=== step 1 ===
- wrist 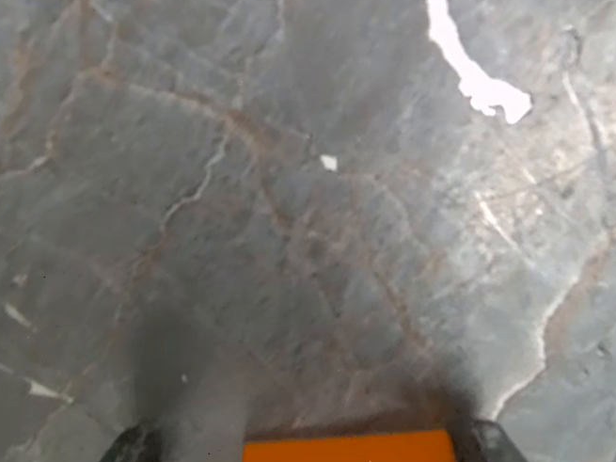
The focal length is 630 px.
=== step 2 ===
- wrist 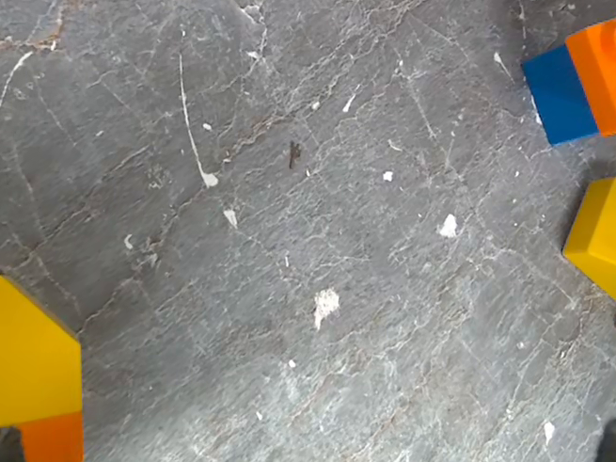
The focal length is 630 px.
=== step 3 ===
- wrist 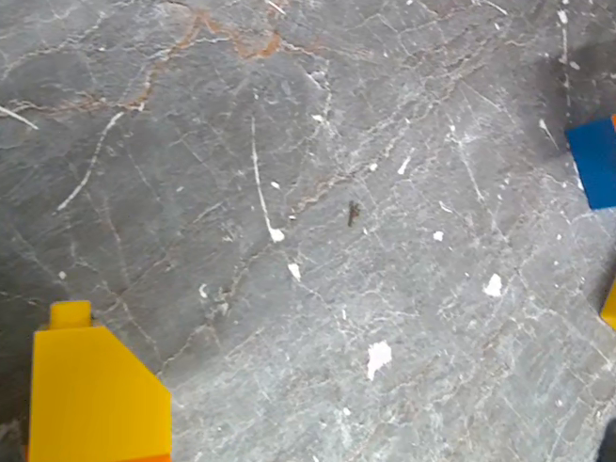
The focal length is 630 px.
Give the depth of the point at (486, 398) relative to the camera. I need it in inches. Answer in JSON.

{"answer_in": 9.0}

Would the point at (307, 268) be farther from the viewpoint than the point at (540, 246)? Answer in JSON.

{"answer": false}

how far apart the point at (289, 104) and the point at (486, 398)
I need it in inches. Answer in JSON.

{"answer_in": 4.6}

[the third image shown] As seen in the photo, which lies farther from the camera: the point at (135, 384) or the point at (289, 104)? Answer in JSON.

{"answer": "point at (289, 104)"}

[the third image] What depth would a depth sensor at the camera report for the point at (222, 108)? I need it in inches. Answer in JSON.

{"answer_in": 7.9}

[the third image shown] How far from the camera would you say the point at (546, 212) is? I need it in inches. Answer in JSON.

{"answer_in": 9.6}

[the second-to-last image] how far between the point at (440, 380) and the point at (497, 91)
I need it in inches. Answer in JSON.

{"answer_in": 3.8}

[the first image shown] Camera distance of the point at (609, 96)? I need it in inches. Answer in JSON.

{"answer_in": 3.0}

